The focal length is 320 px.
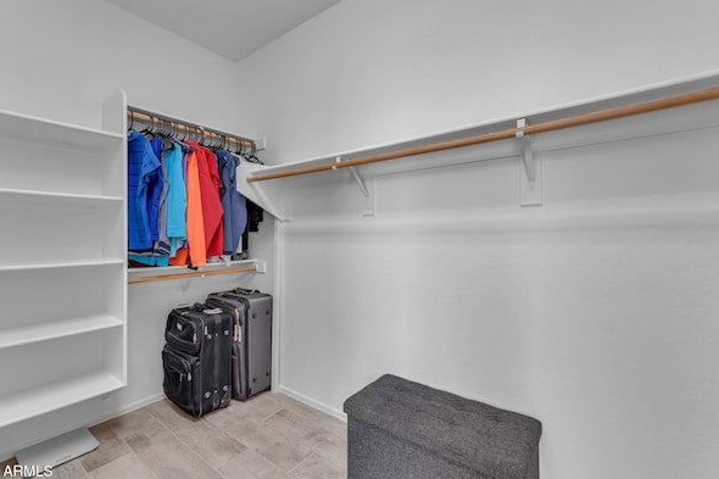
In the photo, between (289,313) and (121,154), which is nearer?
(121,154)

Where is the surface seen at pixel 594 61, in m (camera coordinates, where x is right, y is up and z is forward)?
(0.91, 0.69, 1.26)

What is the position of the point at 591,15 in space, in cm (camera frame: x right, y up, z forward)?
(90, 87, 126)

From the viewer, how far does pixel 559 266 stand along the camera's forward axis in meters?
1.36

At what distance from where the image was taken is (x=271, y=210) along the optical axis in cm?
227

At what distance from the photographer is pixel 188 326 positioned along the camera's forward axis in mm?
2061

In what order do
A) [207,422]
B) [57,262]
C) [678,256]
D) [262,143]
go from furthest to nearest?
1. [262,143]
2. [207,422]
3. [57,262]
4. [678,256]

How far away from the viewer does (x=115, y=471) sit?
1591mm

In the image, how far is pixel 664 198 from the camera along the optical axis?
1.15 metres

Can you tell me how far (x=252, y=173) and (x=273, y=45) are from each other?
1.09 meters

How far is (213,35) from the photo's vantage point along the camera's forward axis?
7.81ft

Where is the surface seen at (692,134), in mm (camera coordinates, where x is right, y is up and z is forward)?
(1117, 352, 1102)

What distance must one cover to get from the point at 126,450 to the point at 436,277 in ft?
6.24

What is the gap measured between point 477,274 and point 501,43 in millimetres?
1061

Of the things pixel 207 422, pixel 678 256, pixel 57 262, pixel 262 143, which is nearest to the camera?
pixel 678 256

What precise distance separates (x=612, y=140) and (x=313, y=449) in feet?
6.59

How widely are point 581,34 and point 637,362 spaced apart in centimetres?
127

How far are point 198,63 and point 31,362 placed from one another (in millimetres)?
2233

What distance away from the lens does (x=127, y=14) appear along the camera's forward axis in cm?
210

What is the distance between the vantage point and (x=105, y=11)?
2.01m

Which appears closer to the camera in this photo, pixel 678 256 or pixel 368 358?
pixel 678 256

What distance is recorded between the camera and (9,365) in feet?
5.53

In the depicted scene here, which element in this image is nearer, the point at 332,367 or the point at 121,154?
the point at 121,154
